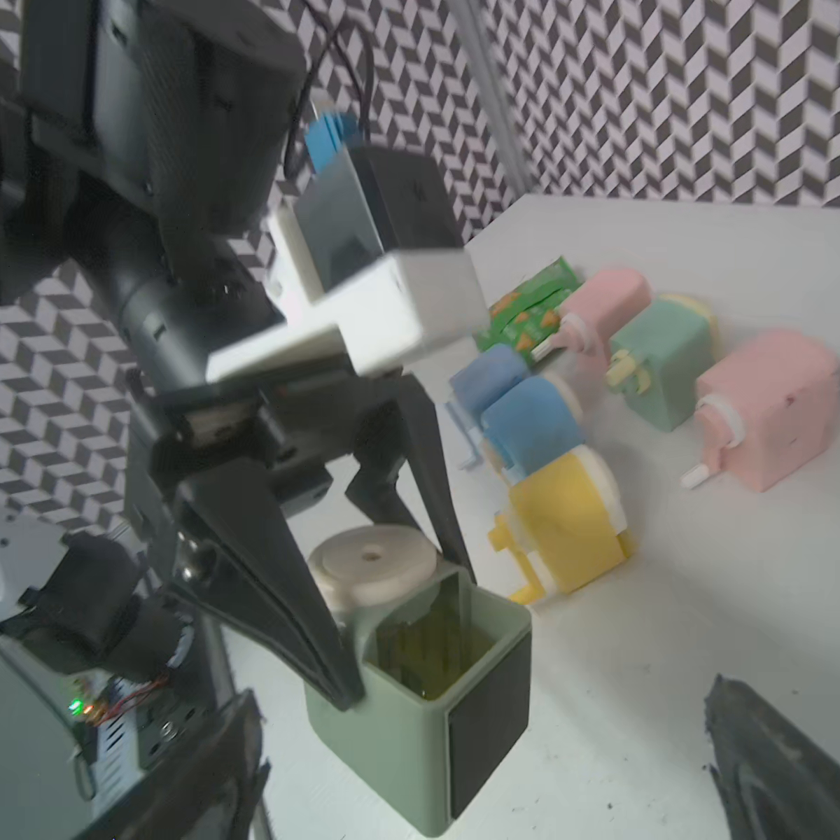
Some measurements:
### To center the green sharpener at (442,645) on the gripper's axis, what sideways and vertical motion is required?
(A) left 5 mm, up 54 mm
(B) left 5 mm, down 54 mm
B

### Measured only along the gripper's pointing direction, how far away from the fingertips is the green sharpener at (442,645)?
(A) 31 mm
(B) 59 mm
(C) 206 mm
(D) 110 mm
B

